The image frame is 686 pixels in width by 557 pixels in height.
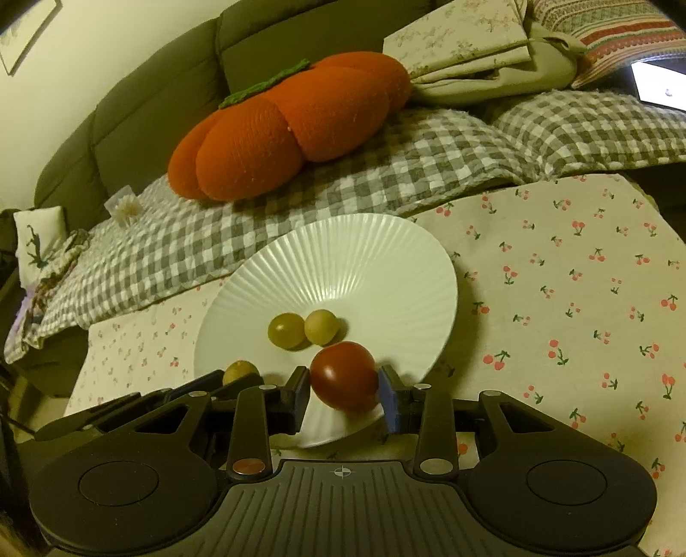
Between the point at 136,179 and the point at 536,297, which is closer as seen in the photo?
the point at 536,297

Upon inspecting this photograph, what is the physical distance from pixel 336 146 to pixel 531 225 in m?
0.210

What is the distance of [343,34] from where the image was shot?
57.2 centimetres

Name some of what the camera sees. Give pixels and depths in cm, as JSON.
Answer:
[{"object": "white ribbed plate", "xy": [386, 253], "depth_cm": 25.8}, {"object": "cherry-print cloth", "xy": [579, 279], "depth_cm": 19.8}, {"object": "small tan fruit", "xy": [322, 327], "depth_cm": 23.8}, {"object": "green grape", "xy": [285, 330], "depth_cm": 24.5}, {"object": "red tomato", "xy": [344, 376], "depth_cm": 13.6}]

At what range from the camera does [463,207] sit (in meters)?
0.273

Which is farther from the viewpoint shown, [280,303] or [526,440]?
[280,303]

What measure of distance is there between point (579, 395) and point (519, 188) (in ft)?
0.650

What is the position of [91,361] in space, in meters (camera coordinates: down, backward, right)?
(0.106, -0.390, -0.408)

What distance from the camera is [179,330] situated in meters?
0.342

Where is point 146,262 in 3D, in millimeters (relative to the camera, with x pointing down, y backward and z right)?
(-48, -399, -287)

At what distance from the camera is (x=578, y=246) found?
0.214 meters

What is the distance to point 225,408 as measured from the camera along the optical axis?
0.282 feet

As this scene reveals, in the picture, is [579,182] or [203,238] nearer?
[579,182]

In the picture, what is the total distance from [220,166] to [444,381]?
11.86 inches

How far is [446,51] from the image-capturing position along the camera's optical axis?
365mm

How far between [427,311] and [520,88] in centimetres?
38.7

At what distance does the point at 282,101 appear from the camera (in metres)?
0.300

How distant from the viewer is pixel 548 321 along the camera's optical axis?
191 millimetres
